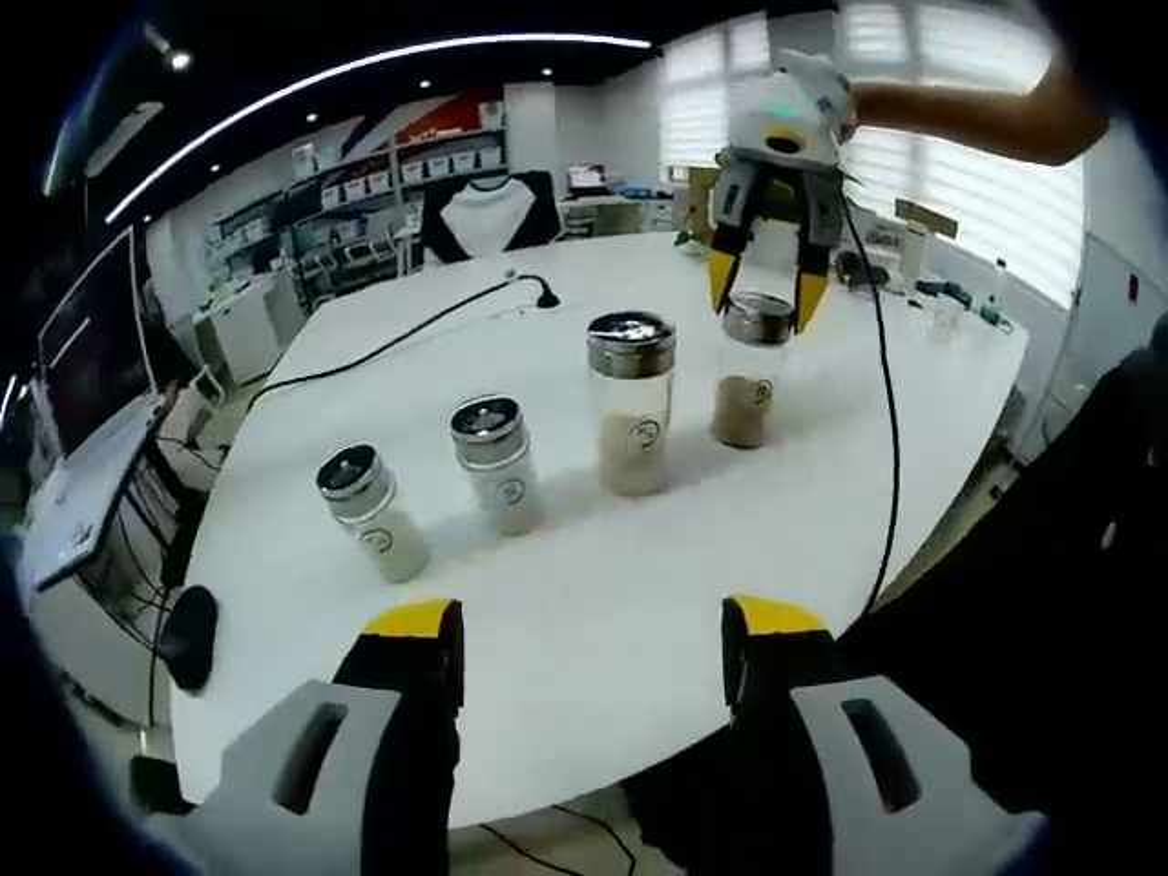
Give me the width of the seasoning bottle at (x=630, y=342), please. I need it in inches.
1.9 in
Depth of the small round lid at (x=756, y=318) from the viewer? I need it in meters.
0.249 m
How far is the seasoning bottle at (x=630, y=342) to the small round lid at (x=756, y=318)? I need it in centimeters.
10.7 cm
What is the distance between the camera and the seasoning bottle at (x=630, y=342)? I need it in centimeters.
21.1 cm
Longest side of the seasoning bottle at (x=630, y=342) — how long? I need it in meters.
0.130 m
